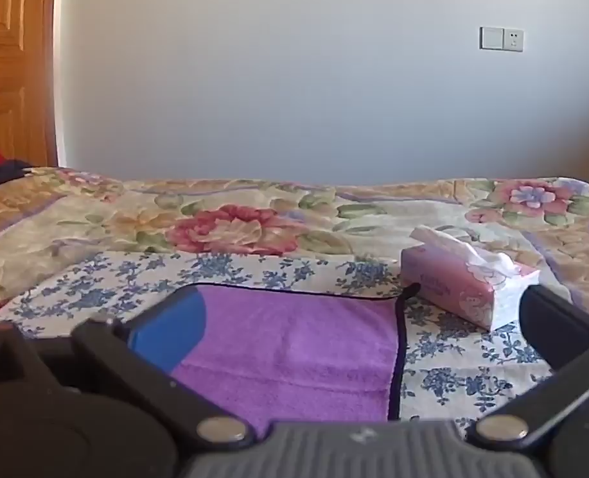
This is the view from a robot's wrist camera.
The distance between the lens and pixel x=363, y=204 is 101.4 cm.
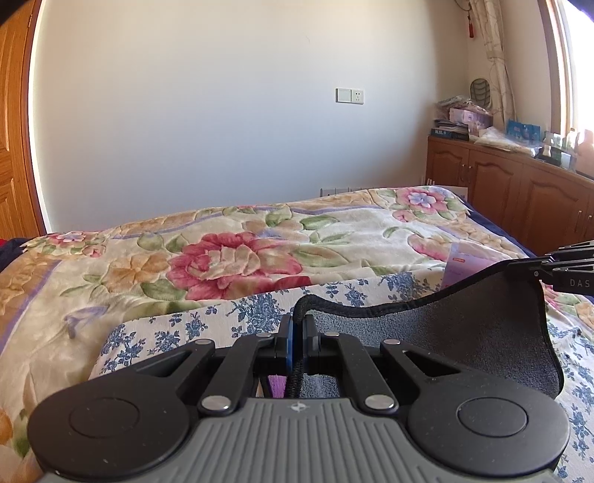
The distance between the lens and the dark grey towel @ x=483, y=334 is 19.1 cm.
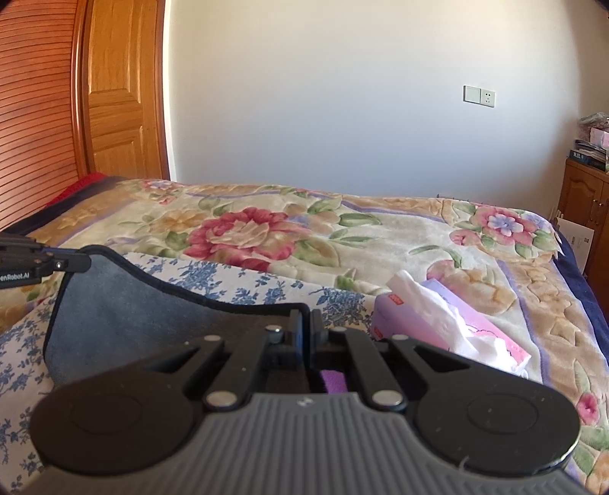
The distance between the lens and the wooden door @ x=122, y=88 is 123.6 cm.
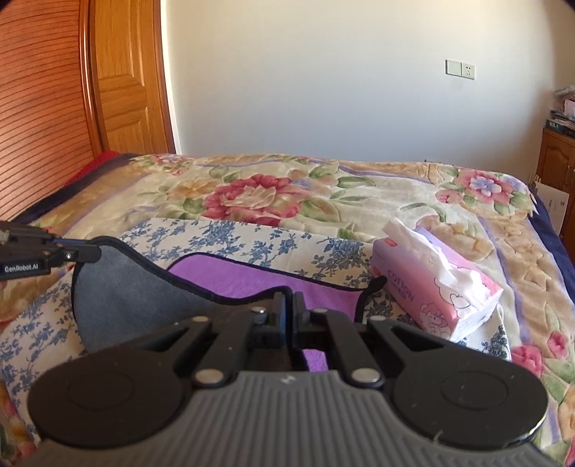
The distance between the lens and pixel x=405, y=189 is 61.8 cm.
